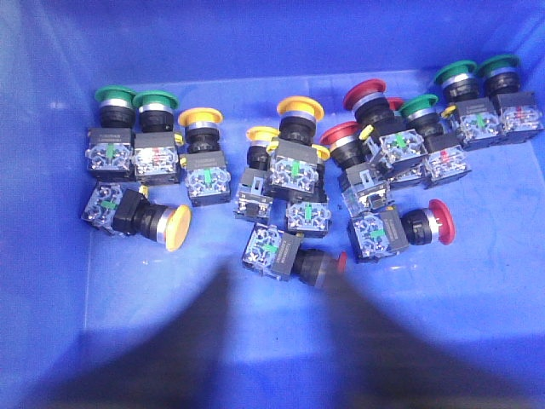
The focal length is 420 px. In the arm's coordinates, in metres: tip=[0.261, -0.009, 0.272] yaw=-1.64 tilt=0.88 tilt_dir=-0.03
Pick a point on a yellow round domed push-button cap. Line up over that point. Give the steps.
Yellow round domed push-button cap: at (179, 221)
Spot straight below the gripper: (272, 384)
Gap right in the picture ≈ -0.074 m
Gap up in the picture ≈ 0.107 m
Picture right, in the arm's axes = (cos(yaw), sin(yaw)) = (cos(-1.64), sin(-1.64)) = (-0.069, -0.998)
Picture up, in the arm's axes = (-sin(yaw), cos(yaw)) = (0.998, -0.069)
Move = gap right × picture right + gap up × picture up = -0.074 × (-0.069, -0.998) + 0.107 × (0.998, -0.069) = (0.112, 0.066) m
Target = tip + move = (0.261, -0.009) + (0.112, 0.066) = (0.373, 0.057) m
Length of the move = √(0.112² + 0.066²) = 0.130 m
Already lined up (within 0.02 m)? 0.130 ≥ 0.02, so no
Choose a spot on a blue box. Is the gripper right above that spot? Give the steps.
Blue box: at (86, 294)
Spot straight below the gripper: (272, 384)
Gap right in the picture ≈ -0.144 m
Gap up in the picture ≈ 0.058 m
Picture right, in the arm's axes = (cos(yaw), sin(yaw)) = (cos(-1.64), sin(-1.64)) = (-0.069, -0.998)
Picture up, in the arm's axes = (-sin(yaw), cos(yaw)) = (0.998, -0.069)
Move = gap right × picture right + gap up × picture up = -0.144 × (-0.069, -0.998) + 0.058 × (0.998, -0.069) = (0.068, 0.140) m
Target = tip + move = (0.261, -0.009) + (0.068, 0.140) = (0.329, 0.131) m
Length of the move = √(0.068² + 0.140²) = 0.156 m
Lined up (within 0.02 m)? 0.156 ≥ 0.02, so no
